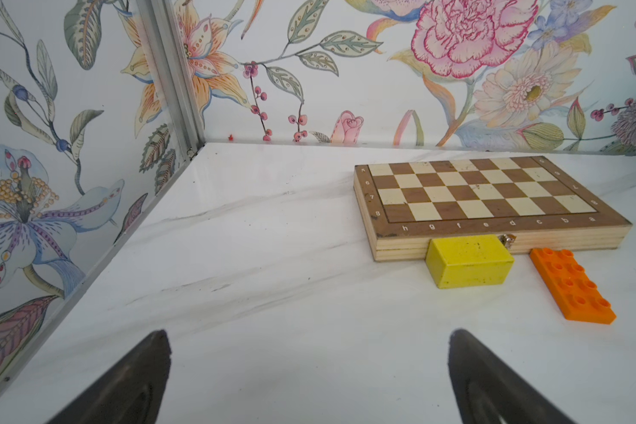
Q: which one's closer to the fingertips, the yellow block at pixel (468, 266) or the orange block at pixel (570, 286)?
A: the yellow block
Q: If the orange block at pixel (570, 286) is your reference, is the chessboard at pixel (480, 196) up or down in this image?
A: up
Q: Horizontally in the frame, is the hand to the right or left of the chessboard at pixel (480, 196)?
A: left
